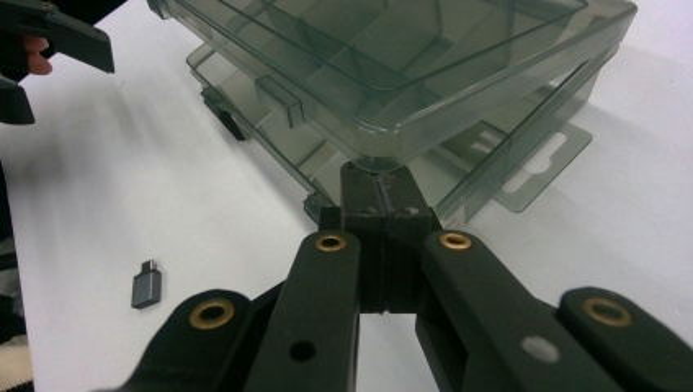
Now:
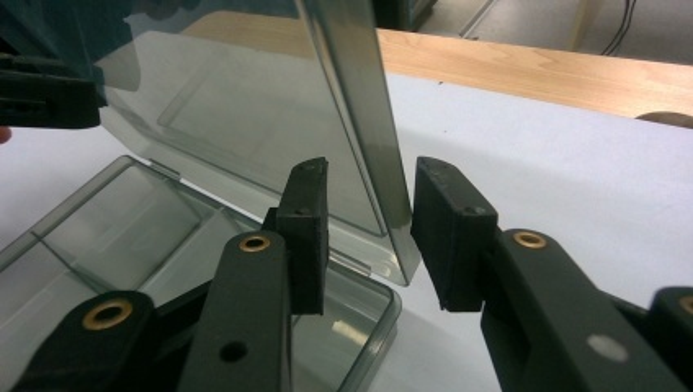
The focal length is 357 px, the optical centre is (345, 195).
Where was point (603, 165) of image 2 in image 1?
out of view
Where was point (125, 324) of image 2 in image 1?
on the gripper
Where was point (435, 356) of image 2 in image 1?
[625, 124]
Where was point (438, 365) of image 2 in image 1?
[628, 130]
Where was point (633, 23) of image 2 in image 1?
out of view
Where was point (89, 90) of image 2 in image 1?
moved
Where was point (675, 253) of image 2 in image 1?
out of view
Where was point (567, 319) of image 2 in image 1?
on the gripper
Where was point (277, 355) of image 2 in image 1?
on the gripper
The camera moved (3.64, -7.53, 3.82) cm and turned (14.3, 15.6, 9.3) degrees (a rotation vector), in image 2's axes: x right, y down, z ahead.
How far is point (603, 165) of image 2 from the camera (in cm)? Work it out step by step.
Match in image 1: out of view, so can't triangulate
Estimated depth ≈ 20.0 cm
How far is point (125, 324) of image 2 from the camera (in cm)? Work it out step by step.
Match in image 1: it moves with the camera, so can't triangulate
Estimated depth ≈ 5.5 cm
